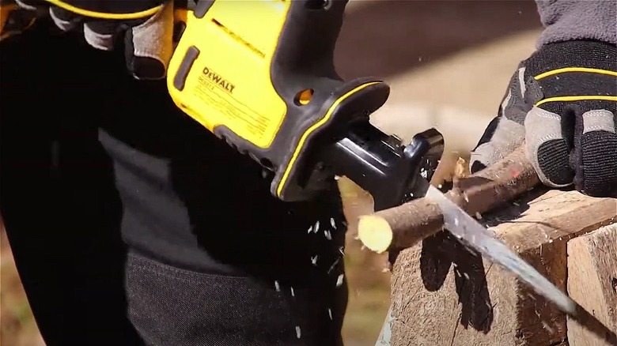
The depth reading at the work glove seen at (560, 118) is 98 cm.
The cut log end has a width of 3 cm.
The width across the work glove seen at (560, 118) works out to 13 cm.
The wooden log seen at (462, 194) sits 92 cm from the camera.
